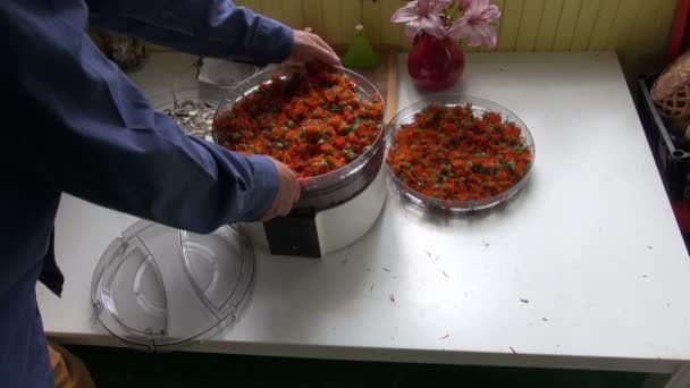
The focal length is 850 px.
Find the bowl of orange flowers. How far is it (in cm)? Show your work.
Pixel: (309, 128)
Opposite edges: (227, 97), (381, 155)
Size in pixels = sqrt((381 - 227)^2 + (155 - 97)^2) = 165 px
Physical size: about 30.5 cm
Distance = focal length * physical size / size in pixels = 850 * 30.5 / 165 = 157.1 cm
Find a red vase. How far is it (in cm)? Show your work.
Pixel: (435, 62)
Opposite edges: (409, 55), (463, 70)
Size in pixels = sqrt((463 - 409)^2 + (70 - 55)^2) = 56 px
Physical size: about 12.2 cm
Distance = focal length * physical size / size in pixels = 850 * 12.2 / 56 = 185.2 cm
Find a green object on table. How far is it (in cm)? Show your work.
Pixel: (361, 51)
Opposite edges: (355, 26), (364, 67)
Size in pixels = sqrt((364 - 355)^2 + (67 - 26)^2) = 42 px
Physical size: about 9.4 cm
Distance = focal length * physical size / size in pixels = 850 * 9.4 / 42 = 190.2 cm
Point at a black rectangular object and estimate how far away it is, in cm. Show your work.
Pixel: (293, 235)
Opposite edges: (263, 230), (318, 238)
Size in pixels = sqrt((318 - 263)^2 + (238 - 230)^2) = 56 px
Physical size: about 10.0 cm
Distance = focal length * physical size / size in pixels = 850 * 10.0 / 56 = 151.8 cm
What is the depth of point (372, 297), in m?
1.541
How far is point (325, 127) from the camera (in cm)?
153.5
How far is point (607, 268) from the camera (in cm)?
155.2
